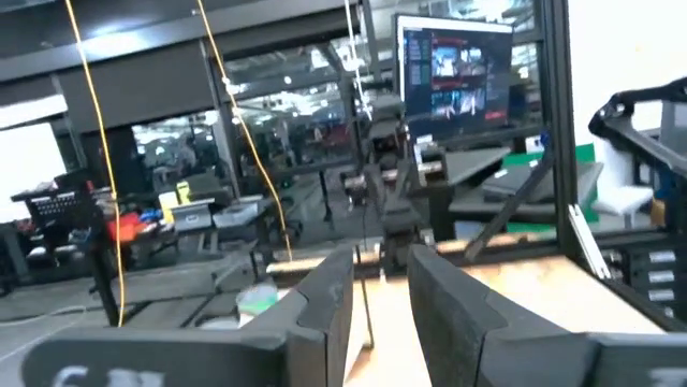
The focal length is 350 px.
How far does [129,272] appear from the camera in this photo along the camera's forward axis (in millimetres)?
3569

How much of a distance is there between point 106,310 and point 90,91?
82.62 inches

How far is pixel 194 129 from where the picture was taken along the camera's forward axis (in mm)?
3554

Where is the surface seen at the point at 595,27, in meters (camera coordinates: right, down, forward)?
(1.543, -1.055, 2.136)

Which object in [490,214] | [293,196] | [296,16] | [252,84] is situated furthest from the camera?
[293,196]

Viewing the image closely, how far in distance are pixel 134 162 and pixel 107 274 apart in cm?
147.3

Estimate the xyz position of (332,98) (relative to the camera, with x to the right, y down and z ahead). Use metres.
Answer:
(-0.147, -0.998, 3.508)

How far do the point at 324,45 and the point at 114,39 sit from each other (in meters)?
1.949

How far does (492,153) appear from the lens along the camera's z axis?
141.0 centimetres

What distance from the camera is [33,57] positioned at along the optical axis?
3219 mm

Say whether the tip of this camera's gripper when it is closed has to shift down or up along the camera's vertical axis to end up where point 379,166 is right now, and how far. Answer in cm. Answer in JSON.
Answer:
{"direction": "up", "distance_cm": 7.3}

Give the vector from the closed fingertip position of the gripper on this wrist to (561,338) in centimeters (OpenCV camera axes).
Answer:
(1.5, -0.3, -6.9)

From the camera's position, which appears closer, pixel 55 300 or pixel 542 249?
pixel 542 249

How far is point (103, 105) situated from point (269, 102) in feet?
5.264

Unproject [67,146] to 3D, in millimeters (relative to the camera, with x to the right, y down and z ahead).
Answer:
(-2783, -504, 3422)

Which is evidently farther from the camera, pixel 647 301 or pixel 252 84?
pixel 252 84

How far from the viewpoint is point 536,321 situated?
0.061 metres

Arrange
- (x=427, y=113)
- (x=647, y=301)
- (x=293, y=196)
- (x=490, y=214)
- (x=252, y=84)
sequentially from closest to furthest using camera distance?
1. (x=647, y=301)
2. (x=490, y=214)
3. (x=427, y=113)
4. (x=252, y=84)
5. (x=293, y=196)

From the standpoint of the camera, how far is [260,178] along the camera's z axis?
3579mm

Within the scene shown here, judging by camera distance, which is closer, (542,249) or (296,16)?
(542,249)

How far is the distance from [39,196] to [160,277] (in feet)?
5.613

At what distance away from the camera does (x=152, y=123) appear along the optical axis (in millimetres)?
3518

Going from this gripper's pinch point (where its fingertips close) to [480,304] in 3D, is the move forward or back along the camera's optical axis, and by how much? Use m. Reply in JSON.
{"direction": "back", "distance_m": 0.042}

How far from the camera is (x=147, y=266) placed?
3569mm

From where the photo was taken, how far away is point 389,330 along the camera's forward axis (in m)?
0.605

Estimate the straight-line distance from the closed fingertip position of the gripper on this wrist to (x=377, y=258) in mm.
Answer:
804

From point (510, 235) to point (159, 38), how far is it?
11.548 feet
